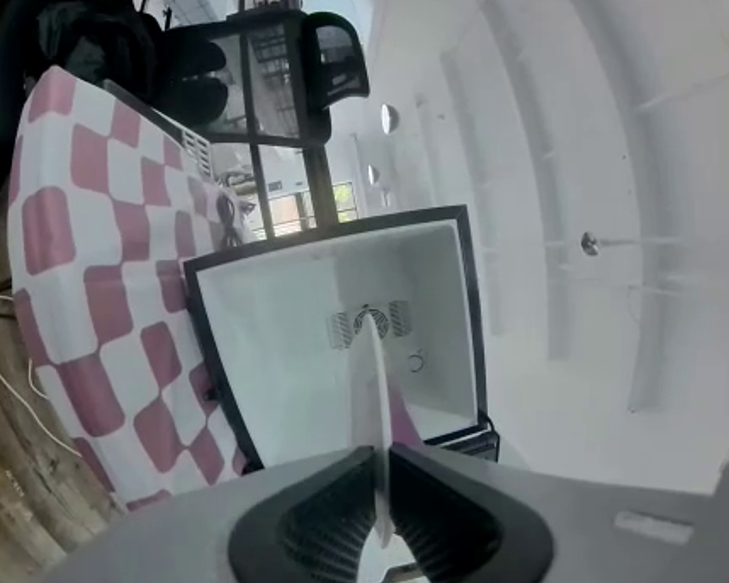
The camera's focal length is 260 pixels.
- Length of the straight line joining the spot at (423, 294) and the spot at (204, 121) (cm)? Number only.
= 76.5
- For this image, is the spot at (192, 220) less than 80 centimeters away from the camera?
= yes
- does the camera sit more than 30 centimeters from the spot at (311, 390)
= yes
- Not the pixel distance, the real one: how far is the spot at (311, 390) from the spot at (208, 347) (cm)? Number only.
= 31.9
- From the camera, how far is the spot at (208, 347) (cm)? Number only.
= 39.5
